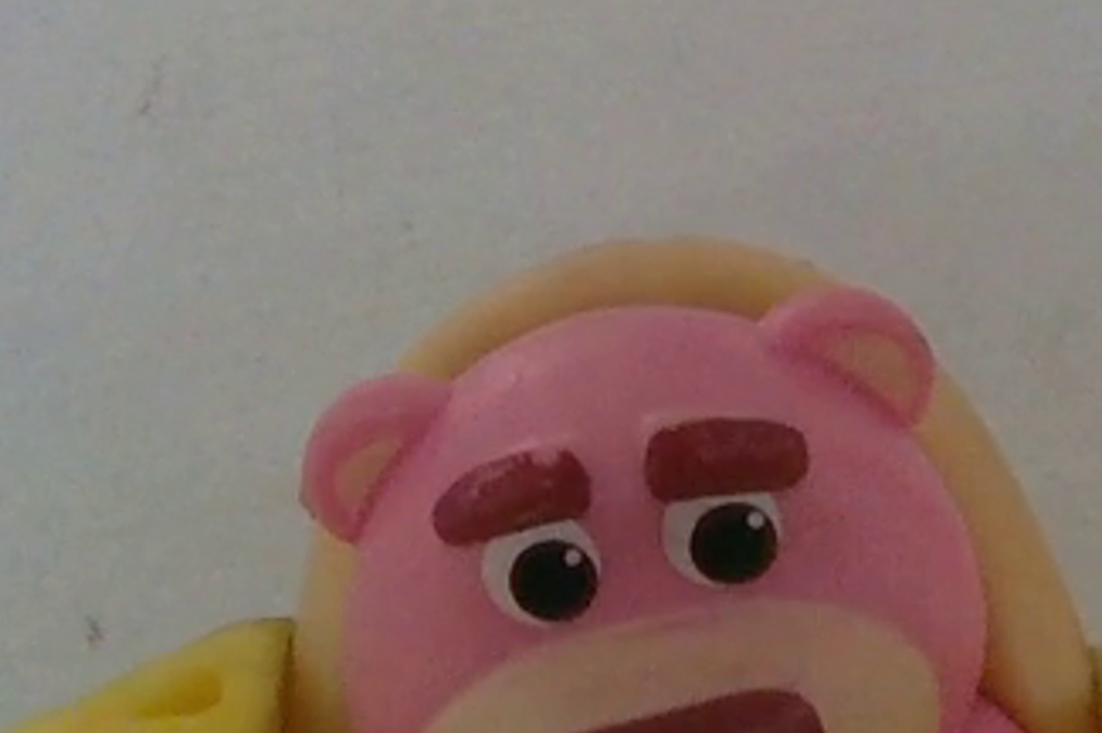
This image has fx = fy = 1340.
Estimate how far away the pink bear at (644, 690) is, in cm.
7.5
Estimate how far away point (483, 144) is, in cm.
15.6
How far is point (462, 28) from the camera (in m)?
0.17
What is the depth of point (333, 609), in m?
0.08
